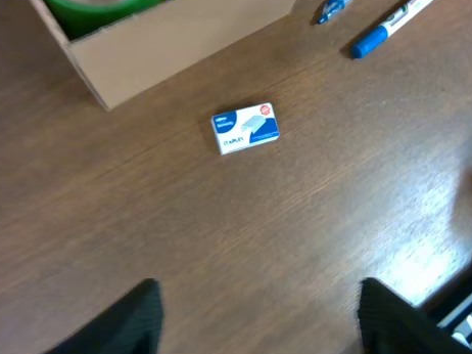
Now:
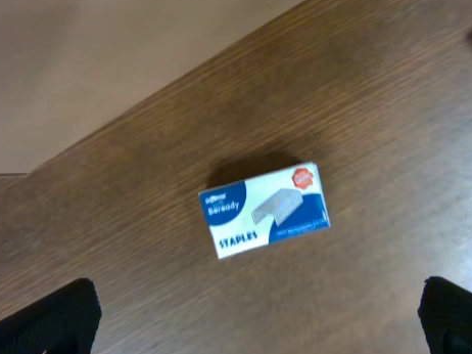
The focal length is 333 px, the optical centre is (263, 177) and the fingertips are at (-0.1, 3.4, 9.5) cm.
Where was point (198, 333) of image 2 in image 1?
[210, 202]
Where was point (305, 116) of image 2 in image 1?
[264, 84]
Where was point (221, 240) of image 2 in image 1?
[224, 142]
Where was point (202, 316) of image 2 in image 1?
[212, 192]
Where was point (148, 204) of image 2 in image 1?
[179, 128]
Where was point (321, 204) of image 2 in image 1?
[274, 123]
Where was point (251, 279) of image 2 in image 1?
[238, 170]
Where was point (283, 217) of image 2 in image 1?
[256, 129]
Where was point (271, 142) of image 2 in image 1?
[246, 97]
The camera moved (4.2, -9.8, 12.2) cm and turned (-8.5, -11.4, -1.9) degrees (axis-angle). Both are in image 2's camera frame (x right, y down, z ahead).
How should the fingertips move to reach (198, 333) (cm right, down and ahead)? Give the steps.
Same point in image 1: (210, 202)
Lens distortion: small
Without the rotation = (210, 202) rotated by (8.5, 11.4, 1.9) degrees = (277, 152)
Shift in y = 152 - 333 = -181 px
Pixels from centre = 152 - 177 = -25 px
Depth = (focal length * move down - pixels from centre * move ahead) / shift = (333 * (-9.8) - (-25) * 12.2) / (-181) = (-3263.4 - (-305)) / (-181) = -2958.4 / (-181) = 16.3 cm
Right of the camera = (x - centre x) * depth / focal length = (198 - 263) * 16.3 / 333 = -3.2 cm
Down from the camera = (y - centre y) * depth / focal length = (333 - 177) * 16.3 / 333 = 7.6 cm
From the fingertips = (right, down, depth) - fingertips = (-3.2, 7.6, 16.3) - (-0.1, 3.4, 9.5) = (-3.1, 4.2, 6.8) cm
Between the fingers? no
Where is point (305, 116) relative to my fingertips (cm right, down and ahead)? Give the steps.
Same point in image 1: (264, 84)
Lens distortion: small
Without the rotation = (264, 84) rotated by (8.5, 11.4, 1.9) degrees = (337, 26)
Shift in y = 26 - 116 = -90 px
Pixels from centre = 26 - 177 = -151 px
Depth = (focal length * move down - pixels from centre * move ahead) / shift = (333 * (-9.8) - (-151) * 12.2) / (-90) = (-3263.4 - (-1842.2)) / (-90) = -1421.2 / (-90) = 15.8 cm
Right of the camera = (x - centre x) * depth / focal length = (305 - 263) * 15.8 / 333 = 2.0 cm
Down from the camera = (y - centre y) * depth / focal length = (116 - 177) * 15.8 / 333 = -2.9 cm
From the fingertips = (right, down, depth) - fingertips = (2.0, -2.9, 15.8) - (-0.1, 3.4, 9.5) = (2.1, -6.3, 6.3) cm
Between the fingers? no
